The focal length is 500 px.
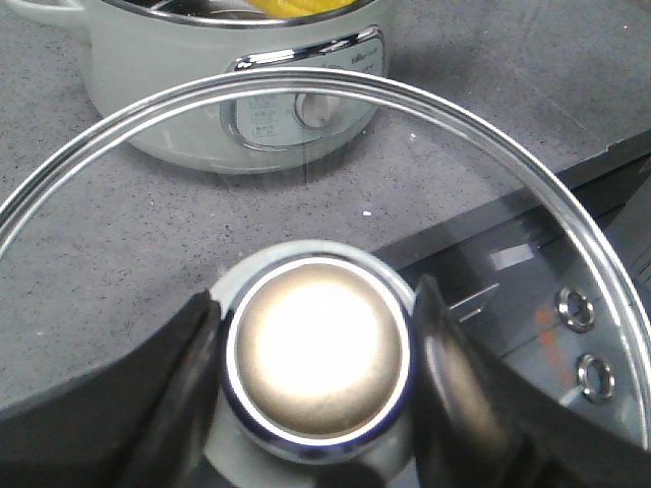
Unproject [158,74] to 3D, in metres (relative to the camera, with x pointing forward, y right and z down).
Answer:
(0.311, -0.104, -0.091)

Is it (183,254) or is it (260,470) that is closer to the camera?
(260,470)

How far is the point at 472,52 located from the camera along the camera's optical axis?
1.775ft

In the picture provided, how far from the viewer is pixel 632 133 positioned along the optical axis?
46.9 cm

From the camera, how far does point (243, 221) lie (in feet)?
1.198

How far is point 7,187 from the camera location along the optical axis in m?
0.368

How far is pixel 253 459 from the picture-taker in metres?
0.105

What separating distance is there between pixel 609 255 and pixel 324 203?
0.759 ft

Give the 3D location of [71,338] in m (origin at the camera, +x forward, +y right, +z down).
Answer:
(0.297, -0.150, 0.069)

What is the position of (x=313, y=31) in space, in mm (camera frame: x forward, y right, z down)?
(300, -8, -114)

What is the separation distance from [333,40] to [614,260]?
208mm

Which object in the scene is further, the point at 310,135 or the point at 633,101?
the point at 633,101

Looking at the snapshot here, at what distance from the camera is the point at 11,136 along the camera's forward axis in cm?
40.2

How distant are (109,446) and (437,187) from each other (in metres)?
0.372

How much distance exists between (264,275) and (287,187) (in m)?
0.280

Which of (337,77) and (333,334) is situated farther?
(337,77)

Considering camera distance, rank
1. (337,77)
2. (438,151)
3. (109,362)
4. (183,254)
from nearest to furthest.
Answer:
1. (337,77)
2. (109,362)
3. (183,254)
4. (438,151)

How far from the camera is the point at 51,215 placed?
0.355 m

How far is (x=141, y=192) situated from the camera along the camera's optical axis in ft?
1.228

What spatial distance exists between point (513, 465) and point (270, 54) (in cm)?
27.0

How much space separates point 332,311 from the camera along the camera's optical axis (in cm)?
11.2

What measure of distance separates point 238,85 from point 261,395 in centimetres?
12.0

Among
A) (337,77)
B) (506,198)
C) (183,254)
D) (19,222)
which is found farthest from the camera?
(506,198)
